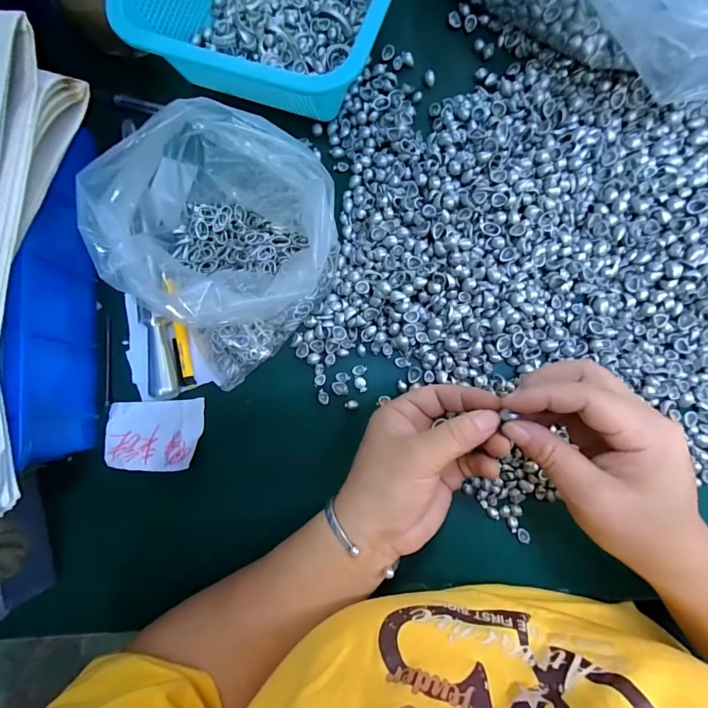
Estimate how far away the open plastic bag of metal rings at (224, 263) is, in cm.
28.6
